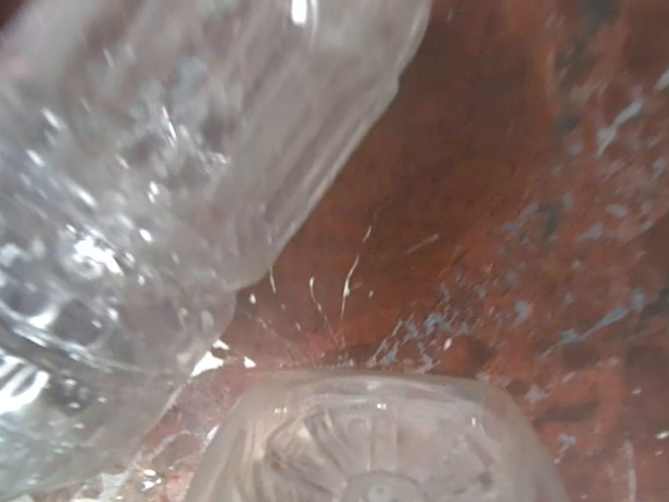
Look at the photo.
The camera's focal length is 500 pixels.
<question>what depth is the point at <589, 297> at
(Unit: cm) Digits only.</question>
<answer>13.6</answer>
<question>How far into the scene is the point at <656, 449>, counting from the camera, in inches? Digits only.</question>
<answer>5.4</answer>
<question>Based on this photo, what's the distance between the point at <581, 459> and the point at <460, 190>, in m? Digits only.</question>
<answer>0.081</answer>
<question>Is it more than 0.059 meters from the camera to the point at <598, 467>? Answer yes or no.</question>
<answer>Yes.</answer>
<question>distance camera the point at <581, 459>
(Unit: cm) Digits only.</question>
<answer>13.9</answer>
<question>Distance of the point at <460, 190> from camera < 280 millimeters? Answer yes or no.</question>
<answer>Yes.</answer>
